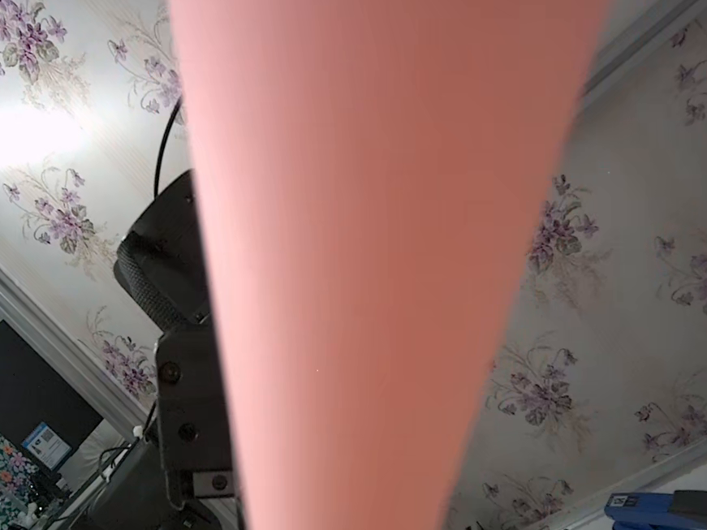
So how far away from us is the spot at pixel <628, 210> in this picture (cm)? Round it. Reply in plain English.
Approximately 66 cm.
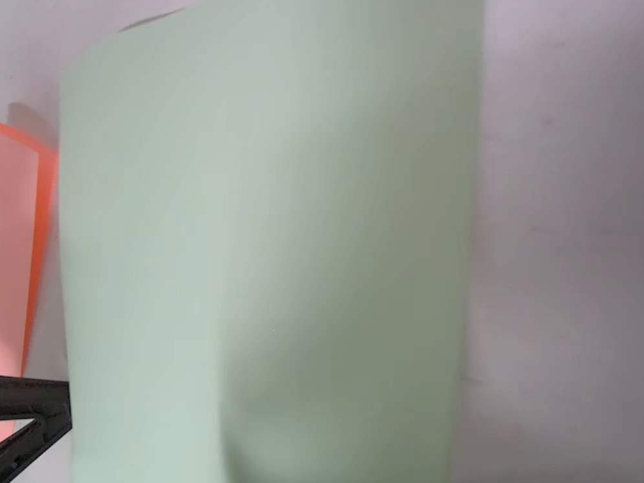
So how far away from us is the spot at pixel <475, 19> in this picture (cm)? Round it. Reply in plain English.
Approximately 10 cm.
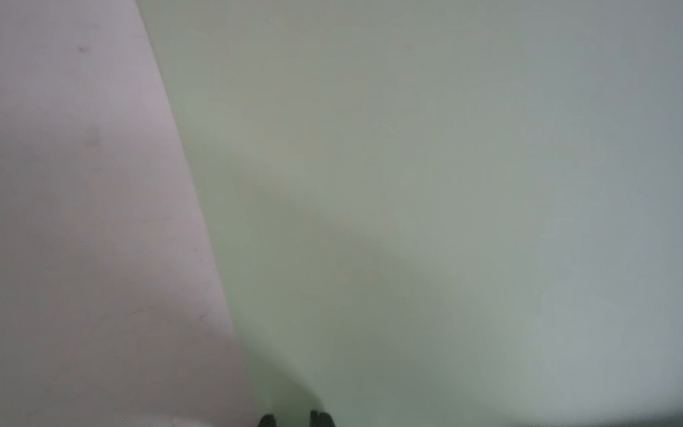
So how far away from us is the spot at pixel <234, 78> in this picture (cm)? Round it. Reply in plain English.
Approximately 9 cm.
